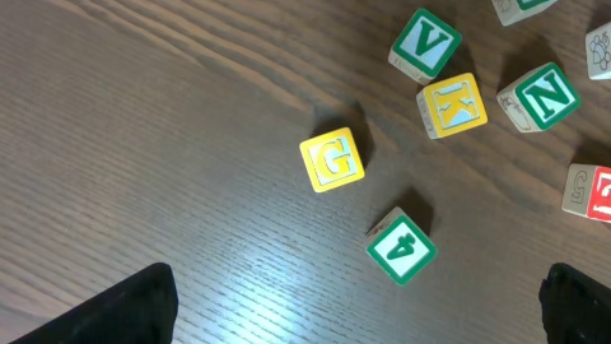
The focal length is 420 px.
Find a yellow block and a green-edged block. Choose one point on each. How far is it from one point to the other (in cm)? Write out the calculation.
Yellow block: pixel (331, 158), depth ≈ 23.3 cm
Green-edged block: pixel (401, 250), depth ≈ 23.2 cm
Difference in the image plane ≈ 6.5 cm
Depth difference = 23.3 - 23.2 = 0.1 cm
Distance = sqrt(difference in the image plane^2 + depth difference^2) = sqrt(6.5^2 + 0.1^2) = 6.5 cm
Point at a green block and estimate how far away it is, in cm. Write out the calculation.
Location: (549, 97)
Opposite edges: (532, 74), (563, 118)
Size in the image = sqrt((563 - 532)^2 + (118 - 74)^2) = 54 px
Real size ≈ 3.0 cm
Distance from the camera = focal length * real size / size in the image = 420 * 3.0 / 54 = 23.3 cm
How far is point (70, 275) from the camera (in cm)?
26.3
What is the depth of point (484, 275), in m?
0.262
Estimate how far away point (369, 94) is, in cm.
26.4
